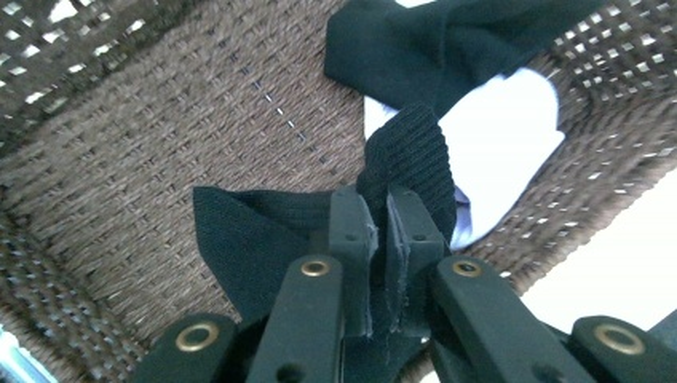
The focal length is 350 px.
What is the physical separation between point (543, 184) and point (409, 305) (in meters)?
0.182

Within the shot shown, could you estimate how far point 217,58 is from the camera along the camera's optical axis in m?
0.245

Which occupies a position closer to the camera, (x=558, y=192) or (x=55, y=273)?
(x=558, y=192)

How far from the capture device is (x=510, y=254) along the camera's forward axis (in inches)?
7.24

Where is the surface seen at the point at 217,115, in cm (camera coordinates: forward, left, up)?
(24.8, 8.7, 5.5)

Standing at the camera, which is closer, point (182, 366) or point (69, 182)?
point (182, 366)

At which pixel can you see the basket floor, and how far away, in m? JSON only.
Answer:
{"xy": [160, 144], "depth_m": 0.245}

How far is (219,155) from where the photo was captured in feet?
0.822

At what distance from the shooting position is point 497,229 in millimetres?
216

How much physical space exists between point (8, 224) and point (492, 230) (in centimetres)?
31.9

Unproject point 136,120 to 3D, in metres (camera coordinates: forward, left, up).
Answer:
(0.242, 0.142, 0.050)

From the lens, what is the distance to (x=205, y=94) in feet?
0.808

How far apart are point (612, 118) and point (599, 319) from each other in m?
0.223

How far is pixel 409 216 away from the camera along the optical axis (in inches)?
3.57

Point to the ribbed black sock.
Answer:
(406, 160)

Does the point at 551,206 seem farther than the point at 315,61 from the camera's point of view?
No

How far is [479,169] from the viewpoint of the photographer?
22.5 centimetres

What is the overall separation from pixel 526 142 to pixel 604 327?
0.637ft

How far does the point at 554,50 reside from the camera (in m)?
0.255
